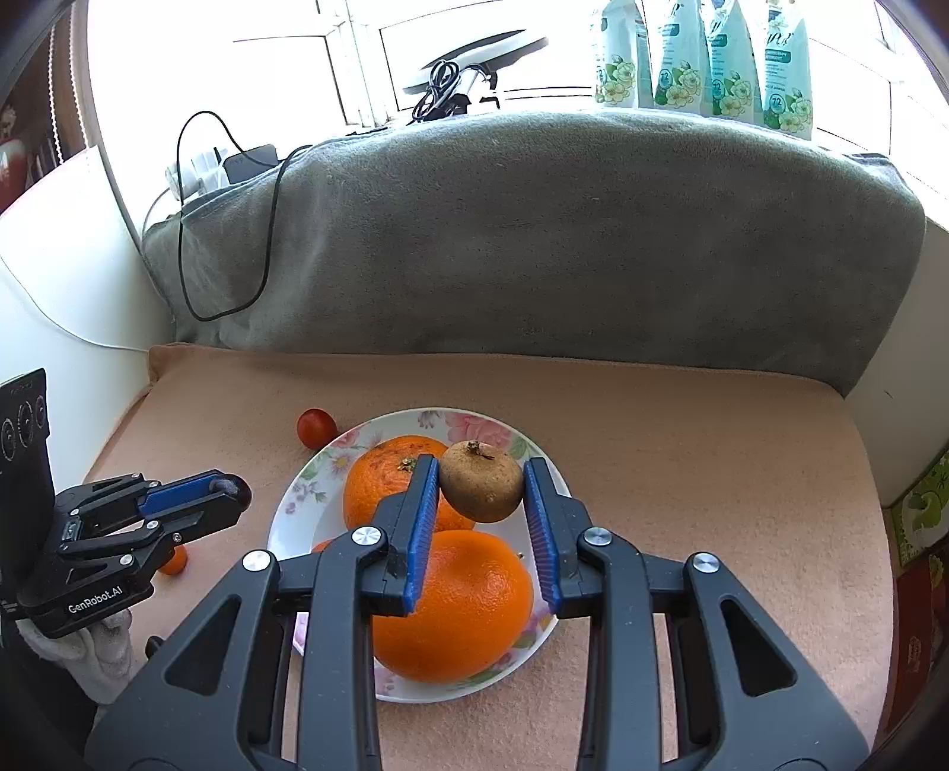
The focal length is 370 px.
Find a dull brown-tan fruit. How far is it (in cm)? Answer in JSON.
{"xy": [482, 483], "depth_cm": 10.8}
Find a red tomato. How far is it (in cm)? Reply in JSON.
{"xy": [318, 429], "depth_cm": 25.4}
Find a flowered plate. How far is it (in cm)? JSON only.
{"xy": [308, 518], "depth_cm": 20.1}
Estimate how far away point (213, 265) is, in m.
0.280
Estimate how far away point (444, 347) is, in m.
0.290
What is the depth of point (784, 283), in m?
0.167
